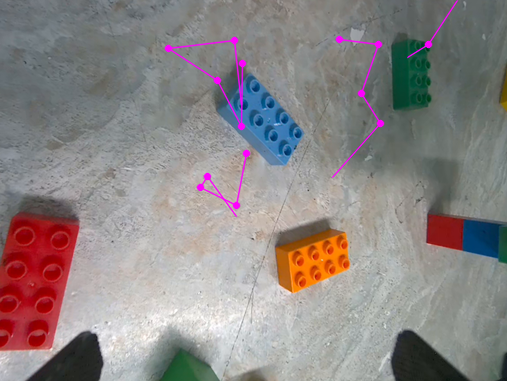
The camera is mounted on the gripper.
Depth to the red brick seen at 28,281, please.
0.158 meters
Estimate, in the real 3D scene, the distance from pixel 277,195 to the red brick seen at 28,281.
0.174 meters
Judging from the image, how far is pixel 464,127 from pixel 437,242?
0.150 meters
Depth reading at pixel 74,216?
0.183 meters
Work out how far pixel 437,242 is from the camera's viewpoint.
0.353 meters
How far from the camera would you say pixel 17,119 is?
0.165 meters
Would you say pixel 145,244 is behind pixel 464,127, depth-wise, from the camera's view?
no
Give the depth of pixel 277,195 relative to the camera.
0.256 meters
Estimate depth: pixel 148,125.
0.200 meters
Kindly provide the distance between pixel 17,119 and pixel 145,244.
0.101 meters
